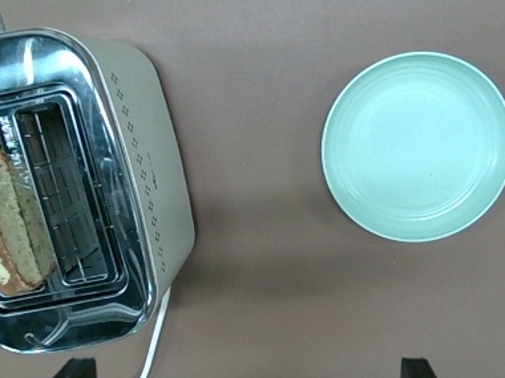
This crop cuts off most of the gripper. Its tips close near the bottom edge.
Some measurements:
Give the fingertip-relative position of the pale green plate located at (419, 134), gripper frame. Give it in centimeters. Right: 15 cm, then up: 7 cm, then forward: 39 cm.
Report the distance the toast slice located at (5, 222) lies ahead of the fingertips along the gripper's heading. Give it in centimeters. 19 cm.
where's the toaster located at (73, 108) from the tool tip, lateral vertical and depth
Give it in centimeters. Left: 14 cm, then up: 9 cm, then forward: 22 cm.
